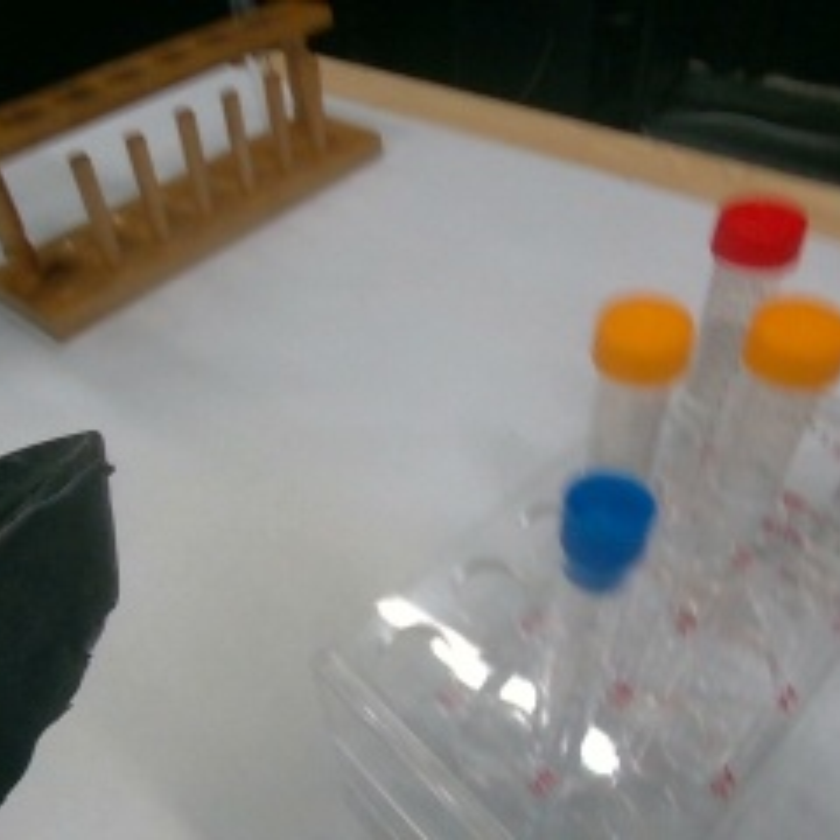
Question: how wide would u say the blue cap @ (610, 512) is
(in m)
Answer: 0.014

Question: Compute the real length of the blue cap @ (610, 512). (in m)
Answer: 0.021

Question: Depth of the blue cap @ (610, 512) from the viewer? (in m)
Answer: 0.131

